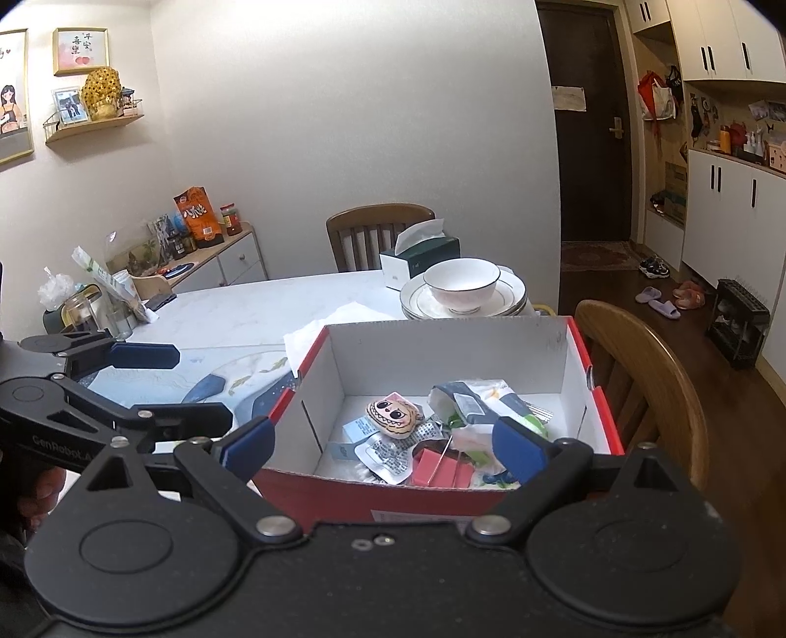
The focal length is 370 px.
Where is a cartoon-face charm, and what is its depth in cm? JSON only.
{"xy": [394, 417], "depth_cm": 33.4}
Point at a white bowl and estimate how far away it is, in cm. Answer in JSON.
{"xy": [460, 280], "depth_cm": 56.7}
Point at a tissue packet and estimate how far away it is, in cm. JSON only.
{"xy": [388, 457], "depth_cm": 33.8}
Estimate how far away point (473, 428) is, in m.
0.253
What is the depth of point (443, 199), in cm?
133.8
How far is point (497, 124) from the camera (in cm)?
114.0
